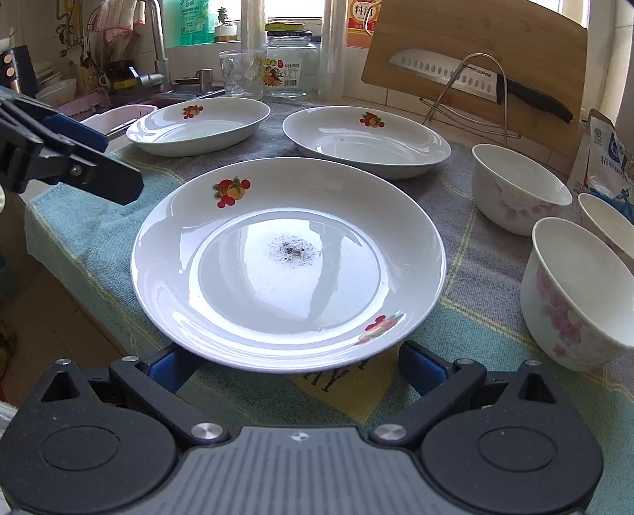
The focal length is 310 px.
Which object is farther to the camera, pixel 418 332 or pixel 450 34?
pixel 450 34

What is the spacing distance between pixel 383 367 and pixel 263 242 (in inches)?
4.30

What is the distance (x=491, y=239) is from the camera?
0.235 metres

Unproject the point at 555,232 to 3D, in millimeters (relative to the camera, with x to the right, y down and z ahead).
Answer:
(168, -19, 170)

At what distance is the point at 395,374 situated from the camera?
0.474 ft

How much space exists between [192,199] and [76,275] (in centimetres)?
11.5

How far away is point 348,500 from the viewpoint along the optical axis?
3.7cm

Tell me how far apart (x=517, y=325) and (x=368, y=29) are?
55.4 cm

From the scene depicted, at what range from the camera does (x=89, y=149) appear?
4.05 inches

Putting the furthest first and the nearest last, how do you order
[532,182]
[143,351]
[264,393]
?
[532,182]
[143,351]
[264,393]

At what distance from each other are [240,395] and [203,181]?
15.3 cm

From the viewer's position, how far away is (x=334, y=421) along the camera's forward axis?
0.412 ft

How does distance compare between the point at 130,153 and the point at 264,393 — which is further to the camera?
the point at 130,153

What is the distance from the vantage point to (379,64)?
0.423 meters

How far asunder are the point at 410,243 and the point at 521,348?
0.325 ft

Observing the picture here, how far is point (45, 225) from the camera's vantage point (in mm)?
218

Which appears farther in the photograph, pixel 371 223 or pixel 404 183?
pixel 404 183

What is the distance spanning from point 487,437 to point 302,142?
12.64 inches

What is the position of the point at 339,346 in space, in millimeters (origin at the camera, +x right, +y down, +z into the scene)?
(11, 41, 139)

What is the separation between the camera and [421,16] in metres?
0.367

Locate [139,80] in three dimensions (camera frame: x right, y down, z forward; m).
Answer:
(-0.409, -0.424, 0.554)

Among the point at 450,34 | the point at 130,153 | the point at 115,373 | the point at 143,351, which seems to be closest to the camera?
the point at 115,373

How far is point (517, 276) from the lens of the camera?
20.3cm
